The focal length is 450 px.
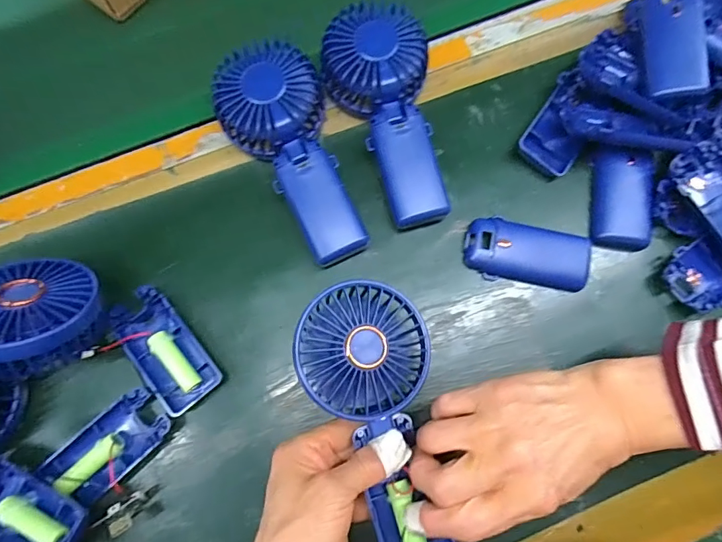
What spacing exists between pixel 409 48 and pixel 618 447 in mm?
302

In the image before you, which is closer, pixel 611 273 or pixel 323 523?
pixel 323 523

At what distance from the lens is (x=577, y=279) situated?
1.094ft

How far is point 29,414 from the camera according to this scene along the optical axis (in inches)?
12.81

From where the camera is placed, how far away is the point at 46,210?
360 millimetres

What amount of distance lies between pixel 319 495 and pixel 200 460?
12.5 centimetres

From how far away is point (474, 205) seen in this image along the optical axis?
0.357 metres

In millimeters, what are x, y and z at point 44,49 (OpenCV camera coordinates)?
(-334, -234, 470)

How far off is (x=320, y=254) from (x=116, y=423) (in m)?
0.192

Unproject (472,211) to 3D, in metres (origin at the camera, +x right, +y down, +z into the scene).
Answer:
(0.089, -0.048, 0.356)

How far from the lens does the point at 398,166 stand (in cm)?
33.9

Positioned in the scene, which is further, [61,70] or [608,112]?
[61,70]

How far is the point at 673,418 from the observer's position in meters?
0.229

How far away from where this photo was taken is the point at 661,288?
1.133 feet

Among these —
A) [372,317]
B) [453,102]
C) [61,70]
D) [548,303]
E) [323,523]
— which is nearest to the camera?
[323,523]

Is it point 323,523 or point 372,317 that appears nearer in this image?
point 323,523

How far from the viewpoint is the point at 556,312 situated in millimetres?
339

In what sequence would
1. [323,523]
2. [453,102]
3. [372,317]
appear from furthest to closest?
[453,102]
[372,317]
[323,523]

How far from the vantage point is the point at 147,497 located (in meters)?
0.312

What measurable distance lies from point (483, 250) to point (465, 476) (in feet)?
0.538

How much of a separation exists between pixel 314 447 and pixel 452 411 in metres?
0.086

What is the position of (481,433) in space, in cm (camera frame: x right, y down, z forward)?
(6.5, 8.7, 24.0)

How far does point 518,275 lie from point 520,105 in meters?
0.150
